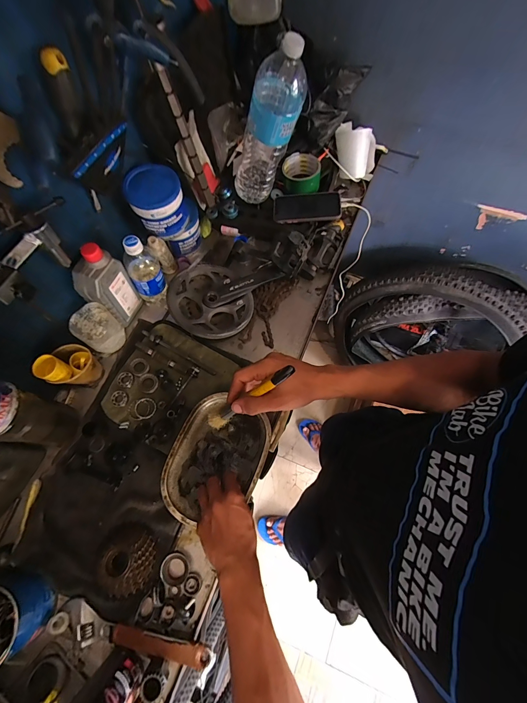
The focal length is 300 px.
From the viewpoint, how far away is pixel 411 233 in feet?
3.368

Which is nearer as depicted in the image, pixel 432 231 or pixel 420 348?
pixel 432 231

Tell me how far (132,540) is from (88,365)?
0.305 m

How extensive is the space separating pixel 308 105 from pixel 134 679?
1059 millimetres

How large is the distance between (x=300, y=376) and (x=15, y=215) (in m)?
0.430

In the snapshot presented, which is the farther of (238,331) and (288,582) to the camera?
(288,582)

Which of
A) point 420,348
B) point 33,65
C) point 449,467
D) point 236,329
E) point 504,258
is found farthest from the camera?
point 420,348

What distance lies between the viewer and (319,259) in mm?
677

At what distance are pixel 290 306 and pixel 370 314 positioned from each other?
0.624m

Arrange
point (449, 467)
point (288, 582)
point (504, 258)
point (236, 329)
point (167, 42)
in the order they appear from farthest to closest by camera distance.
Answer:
point (288, 582)
point (504, 258)
point (236, 329)
point (167, 42)
point (449, 467)

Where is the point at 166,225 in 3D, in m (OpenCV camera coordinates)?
(-0.190, -0.247, 0.592)

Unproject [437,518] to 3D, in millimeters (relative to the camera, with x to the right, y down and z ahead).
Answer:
(138, 132, 239)

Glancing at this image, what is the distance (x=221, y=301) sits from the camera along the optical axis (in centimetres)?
64.1

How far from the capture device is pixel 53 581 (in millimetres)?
472

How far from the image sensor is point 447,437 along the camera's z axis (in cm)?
27.0

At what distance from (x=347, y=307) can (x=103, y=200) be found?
0.911 meters

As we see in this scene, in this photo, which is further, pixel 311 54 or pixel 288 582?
pixel 288 582

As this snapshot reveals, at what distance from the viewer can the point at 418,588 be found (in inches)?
8.71

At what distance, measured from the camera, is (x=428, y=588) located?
21.3 centimetres

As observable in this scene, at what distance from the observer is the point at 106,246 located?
0.569 metres

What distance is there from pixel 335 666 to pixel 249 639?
3.720 feet

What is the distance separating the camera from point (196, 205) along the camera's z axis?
679 millimetres

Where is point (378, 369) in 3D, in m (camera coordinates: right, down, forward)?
(0.159, 0.025, 0.418)
